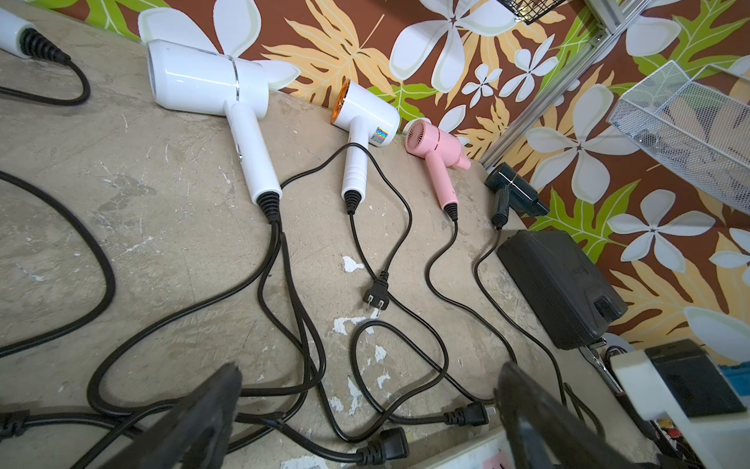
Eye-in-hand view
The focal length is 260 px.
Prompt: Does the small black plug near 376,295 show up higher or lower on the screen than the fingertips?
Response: higher

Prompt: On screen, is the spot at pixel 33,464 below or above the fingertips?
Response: below

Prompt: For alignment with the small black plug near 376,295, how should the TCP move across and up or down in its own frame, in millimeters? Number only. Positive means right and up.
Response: (4, -101)

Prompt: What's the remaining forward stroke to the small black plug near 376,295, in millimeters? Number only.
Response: 164

